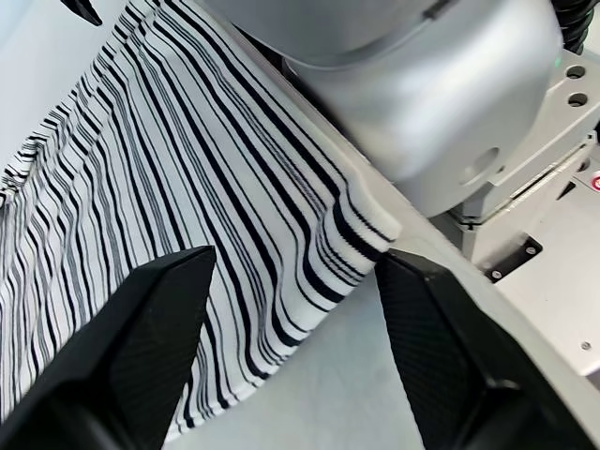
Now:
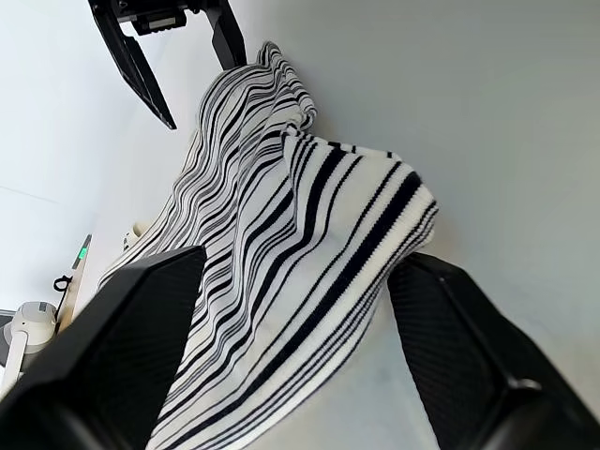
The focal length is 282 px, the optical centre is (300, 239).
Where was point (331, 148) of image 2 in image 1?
moved
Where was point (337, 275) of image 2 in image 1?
moved
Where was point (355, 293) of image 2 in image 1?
moved
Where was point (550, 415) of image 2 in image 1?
on the gripper
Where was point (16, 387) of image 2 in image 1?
on the gripper
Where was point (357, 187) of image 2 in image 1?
moved
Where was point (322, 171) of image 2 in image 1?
moved
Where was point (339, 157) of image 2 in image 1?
moved
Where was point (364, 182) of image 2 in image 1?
moved
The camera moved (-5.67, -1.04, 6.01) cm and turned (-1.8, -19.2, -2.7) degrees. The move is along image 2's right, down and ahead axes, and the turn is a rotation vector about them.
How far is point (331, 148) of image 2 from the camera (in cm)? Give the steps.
In image 1: it moved, so can't triangulate
Depth by eye ≈ 10.7 cm
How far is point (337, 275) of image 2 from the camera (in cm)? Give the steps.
In image 1: it moved, so can't triangulate
Depth by eye ≈ 9.3 cm
